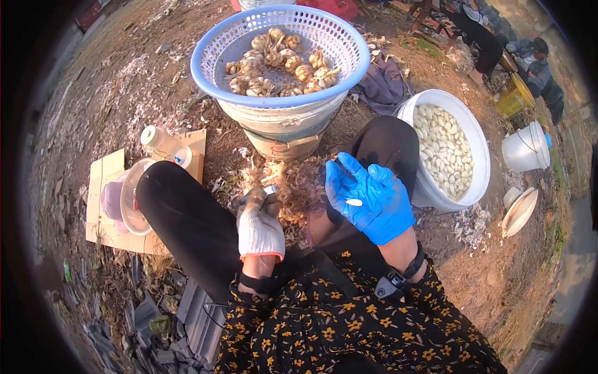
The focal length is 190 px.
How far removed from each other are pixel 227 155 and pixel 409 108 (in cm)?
63.1

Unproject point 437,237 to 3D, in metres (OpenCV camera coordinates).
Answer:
(0.554, 0.219, 0.716)

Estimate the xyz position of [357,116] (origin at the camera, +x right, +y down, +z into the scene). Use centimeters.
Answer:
(17.7, -30.0, 74.2)

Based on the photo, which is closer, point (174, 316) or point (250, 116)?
point (250, 116)

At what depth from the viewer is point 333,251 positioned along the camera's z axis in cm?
39.1

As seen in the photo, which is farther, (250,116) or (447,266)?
(447,266)

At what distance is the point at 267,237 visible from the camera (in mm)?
317

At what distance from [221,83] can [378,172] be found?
36.2 cm

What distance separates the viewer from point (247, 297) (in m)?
0.278

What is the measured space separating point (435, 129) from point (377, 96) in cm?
38.2

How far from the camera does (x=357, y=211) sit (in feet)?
0.886

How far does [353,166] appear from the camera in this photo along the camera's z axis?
11.19 inches

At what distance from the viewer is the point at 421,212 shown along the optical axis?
0.710 m

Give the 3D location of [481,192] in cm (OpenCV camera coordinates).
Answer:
(44.1, 1.0, 36.3)

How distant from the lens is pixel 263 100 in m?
0.245

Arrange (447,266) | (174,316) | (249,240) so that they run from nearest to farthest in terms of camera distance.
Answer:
1. (249,240)
2. (174,316)
3. (447,266)

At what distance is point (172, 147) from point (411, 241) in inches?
29.36

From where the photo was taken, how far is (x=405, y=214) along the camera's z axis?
0.235 m

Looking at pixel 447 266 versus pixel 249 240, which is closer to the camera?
pixel 249 240

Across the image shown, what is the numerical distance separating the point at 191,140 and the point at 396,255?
79.3cm

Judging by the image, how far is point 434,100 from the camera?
0.421 metres

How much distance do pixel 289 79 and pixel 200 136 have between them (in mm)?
477

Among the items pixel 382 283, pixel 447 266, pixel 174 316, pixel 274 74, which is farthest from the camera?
pixel 447 266
